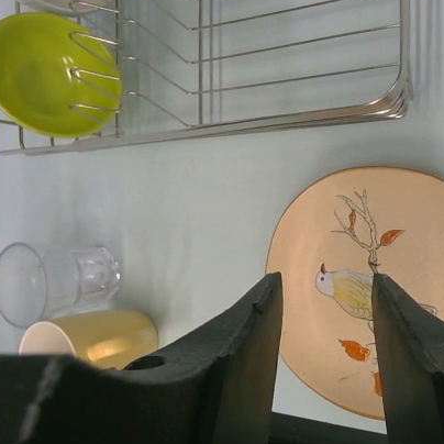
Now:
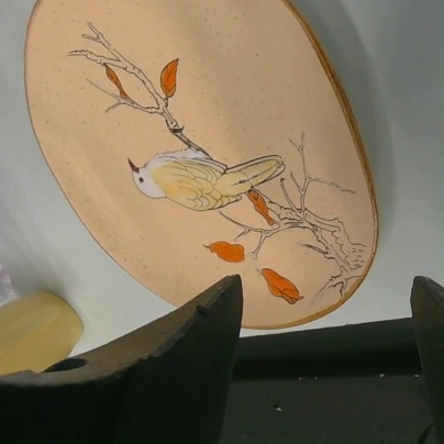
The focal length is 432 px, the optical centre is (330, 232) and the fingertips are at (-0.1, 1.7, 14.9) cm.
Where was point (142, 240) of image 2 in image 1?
[294, 316]
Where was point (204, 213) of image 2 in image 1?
[355, 319]
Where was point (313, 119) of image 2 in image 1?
out of view
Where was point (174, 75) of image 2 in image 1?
[395, 236]
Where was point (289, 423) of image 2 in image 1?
out of view
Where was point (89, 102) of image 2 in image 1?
[324, 222]
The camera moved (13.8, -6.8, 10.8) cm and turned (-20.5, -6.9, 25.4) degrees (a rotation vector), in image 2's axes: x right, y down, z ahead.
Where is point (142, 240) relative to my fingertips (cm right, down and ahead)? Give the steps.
Match in image 1: (294, 316)
Lens distortion: small
Without the rotation = (294, 316) rotated by (20.5, 6.9, -25.4) degrees = (350, 160)
Parallax in x = 350 - 142 = 208 px
Pixels from centre = 350 - 330 = 20 px
Depth = (focal length × move right - pixels from centre × move ahead) / parallax = (432 × 13.8 - 20 × 10.8) / 208 = (5961.6 - 216) / 208 = 5745.6 / 208 = 27.6 cm
Right of the camera = (x - centre x) × depth / focal length = (142 - 330) × 27.6 / 432 = -12.0 cm
Down from the camera = (y - centre y) × depth / focal length = (240 - 232) × 27.6 / 432 = 0.5 cm
From the fingertips = (right, down, depth) - fingertips = (-12.0, 0.5, 27.6) - (-0.1, 1.7, 14.9) = (-11.9, -1.2, 12.7) cm
Between the fingers? no
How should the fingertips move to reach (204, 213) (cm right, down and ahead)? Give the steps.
Match in image 1: (355, 319)
Lens distortion: small
Without the rotation = (355, 319) rotated by (20.5, 6.9, -25.4) degrees = (408, 136)
Parallax in x = 408 - 204 = 204 px
Pixels from centre = 408 - 330 = 78 px
Depth = (focal length × move right - pixels from centre × move ahead) / parallax = (432 × 13.8 - 78 × 10.8) / 204 = (5961.6 - 842.4) / 204 = 5119.2 / 204 = 25.1 cm
Right of the camera = (x - centre x) × depth / focal length = (204 - 330) × 25.1 / 432 = -7.3 cm
Down from the camera = (y - centre y) × depth / focal length = (213 - 232) × 25.1 / 432 = -1.1 cm
From the fingertips = (right, down, depth) - fingertips = (-7.3, -1.1, 25.1) - (-0.1, 1.7, 14.9) = (-7.2, -2.8, 10.2) cm
Between the fingers? no
